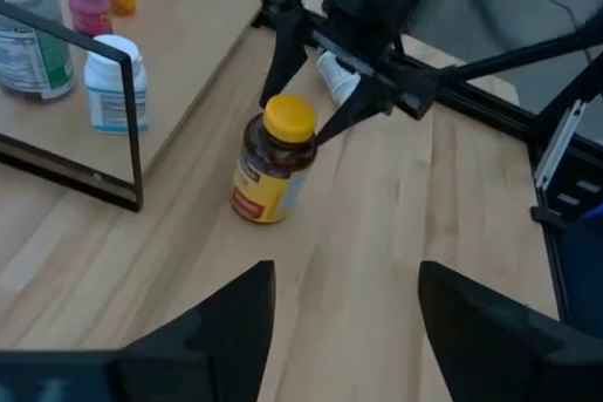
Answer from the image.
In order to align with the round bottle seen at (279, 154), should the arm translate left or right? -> Hmm, left.
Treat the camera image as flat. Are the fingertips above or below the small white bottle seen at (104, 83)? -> The fingertips appear below the small white bottle seen at (104, 83) in the camera image.
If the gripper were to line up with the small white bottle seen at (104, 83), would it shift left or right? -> Left, as far as I can tell.
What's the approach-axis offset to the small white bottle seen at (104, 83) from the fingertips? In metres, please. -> Roughly 0.241 metres.
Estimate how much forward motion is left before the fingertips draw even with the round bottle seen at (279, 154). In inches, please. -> Something like 9.4 inches.
